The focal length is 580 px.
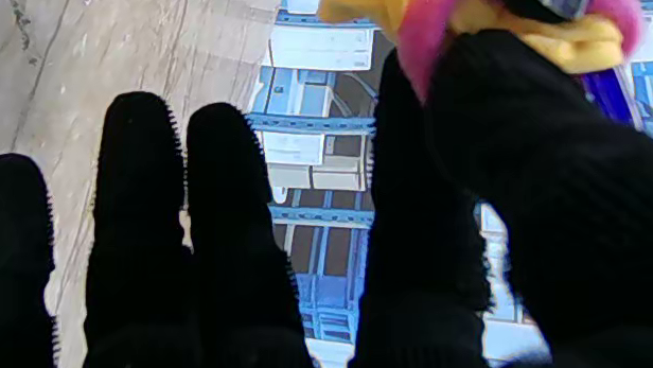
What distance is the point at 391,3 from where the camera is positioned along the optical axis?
11.2 cm

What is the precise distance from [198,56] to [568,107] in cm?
36.6

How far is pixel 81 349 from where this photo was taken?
307mm

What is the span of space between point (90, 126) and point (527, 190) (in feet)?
0.791

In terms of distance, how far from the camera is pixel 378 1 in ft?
0.375

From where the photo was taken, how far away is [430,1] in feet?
0.358

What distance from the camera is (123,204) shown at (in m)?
0.116

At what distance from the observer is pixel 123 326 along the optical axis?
0.340 feet

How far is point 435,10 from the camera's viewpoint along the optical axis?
0.109 meters

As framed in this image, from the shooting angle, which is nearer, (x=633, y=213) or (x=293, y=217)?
(x=633, y=213)

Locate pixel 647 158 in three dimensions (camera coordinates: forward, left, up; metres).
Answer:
(0.069, -0.035, 0.003)

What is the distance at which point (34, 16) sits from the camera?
0.676 feet

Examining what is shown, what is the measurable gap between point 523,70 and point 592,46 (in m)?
0.037

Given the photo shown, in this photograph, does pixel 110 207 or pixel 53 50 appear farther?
pixel 53 50

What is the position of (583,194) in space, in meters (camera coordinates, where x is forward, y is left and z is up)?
(0.069, -0.028, -0.001)

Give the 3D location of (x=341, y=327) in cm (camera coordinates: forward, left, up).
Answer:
(47.1, -0.9, -10.9)

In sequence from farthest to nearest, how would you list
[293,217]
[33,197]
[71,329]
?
[293,217]
[71,329]
[33,197]

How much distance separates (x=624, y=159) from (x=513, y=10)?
0.048 metres

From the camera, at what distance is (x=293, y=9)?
2.198ft

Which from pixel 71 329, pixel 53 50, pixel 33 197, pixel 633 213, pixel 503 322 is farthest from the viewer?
pixel 503 322

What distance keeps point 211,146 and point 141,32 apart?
0.670ft

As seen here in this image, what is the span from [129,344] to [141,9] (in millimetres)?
245
